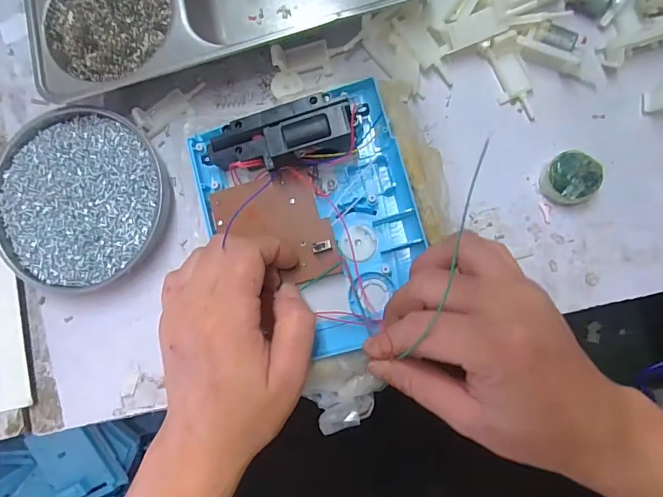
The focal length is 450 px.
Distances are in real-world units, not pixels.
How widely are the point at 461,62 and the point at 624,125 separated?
0.382ft

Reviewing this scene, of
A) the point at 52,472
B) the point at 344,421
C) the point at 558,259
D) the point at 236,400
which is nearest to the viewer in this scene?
the point at 236,400

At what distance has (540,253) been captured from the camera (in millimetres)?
308

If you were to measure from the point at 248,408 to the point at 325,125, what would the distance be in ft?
0.528

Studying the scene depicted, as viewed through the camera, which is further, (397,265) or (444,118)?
(444,118)

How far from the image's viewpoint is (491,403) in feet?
0.687

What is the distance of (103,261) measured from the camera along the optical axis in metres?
0.326

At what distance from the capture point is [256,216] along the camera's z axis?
0.955 ft

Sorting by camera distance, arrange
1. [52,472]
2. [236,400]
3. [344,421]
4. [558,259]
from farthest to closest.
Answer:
[52,472], [558,259], [344,421], [236,400]

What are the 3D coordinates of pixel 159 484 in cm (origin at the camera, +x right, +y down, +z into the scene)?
(-9.2, 12.7, 23.7)

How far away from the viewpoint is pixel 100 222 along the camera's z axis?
0.333 meters

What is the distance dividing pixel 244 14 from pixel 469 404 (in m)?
0.312

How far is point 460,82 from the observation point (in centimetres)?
32.6

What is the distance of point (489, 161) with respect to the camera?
0.320 m

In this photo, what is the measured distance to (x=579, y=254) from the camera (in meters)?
0.306

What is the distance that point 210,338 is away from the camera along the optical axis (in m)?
0.227

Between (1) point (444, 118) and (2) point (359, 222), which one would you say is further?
(1) point (444, 118)

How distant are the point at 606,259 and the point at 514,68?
14.4 cm

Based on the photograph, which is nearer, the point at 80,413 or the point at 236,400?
the point at 236,400

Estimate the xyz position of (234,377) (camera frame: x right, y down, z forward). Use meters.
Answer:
(-0.049, 0.065, 0.226)

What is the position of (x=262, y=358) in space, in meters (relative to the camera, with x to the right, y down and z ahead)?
(-0.036, 0.058, 0.233)

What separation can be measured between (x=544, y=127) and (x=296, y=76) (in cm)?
18.0

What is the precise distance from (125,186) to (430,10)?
10.06 inches
